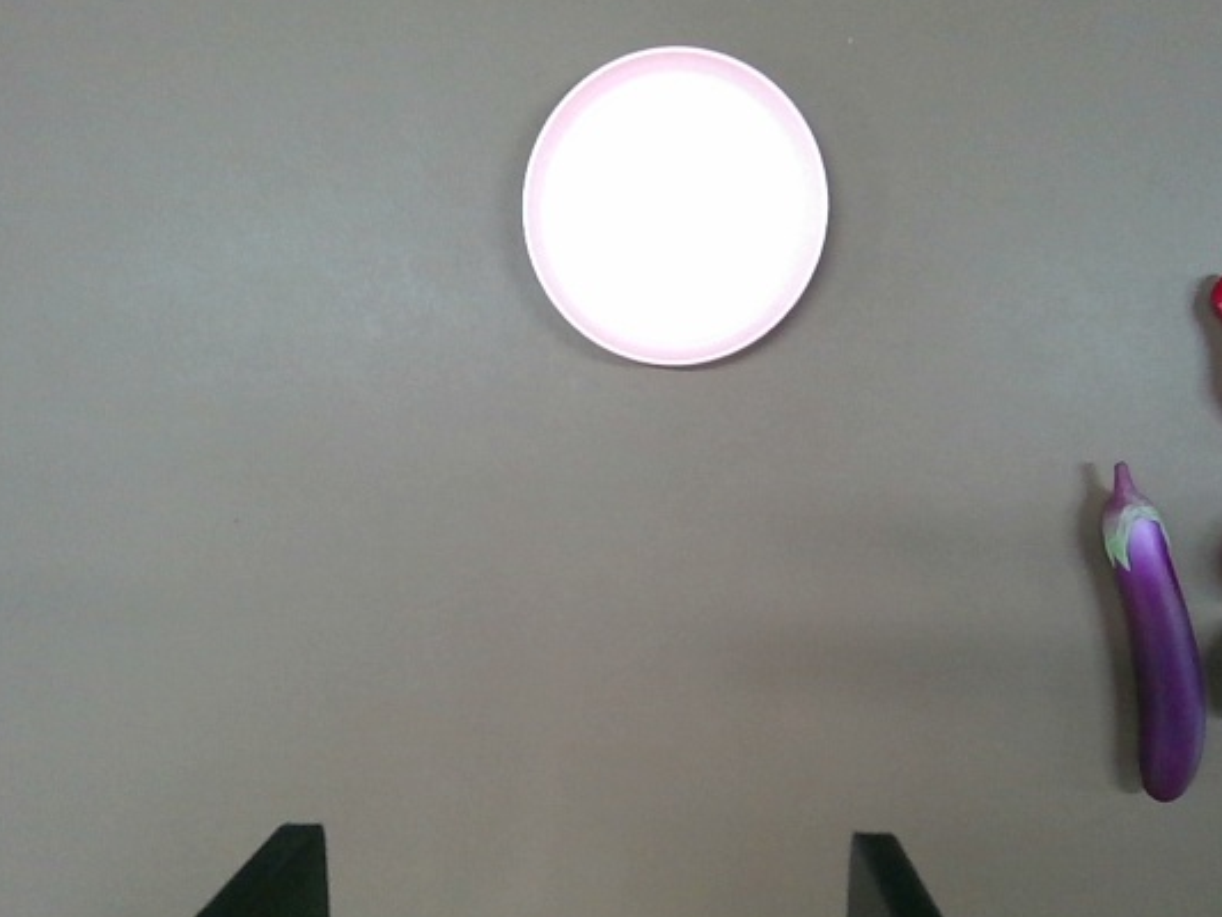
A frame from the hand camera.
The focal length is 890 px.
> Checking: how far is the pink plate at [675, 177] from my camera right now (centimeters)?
around 58.8 cm
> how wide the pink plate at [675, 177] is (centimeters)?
around 19.6 cm
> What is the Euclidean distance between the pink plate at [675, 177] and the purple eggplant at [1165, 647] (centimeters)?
around 45.9 cm
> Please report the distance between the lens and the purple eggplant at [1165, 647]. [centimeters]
around 60.2 cm
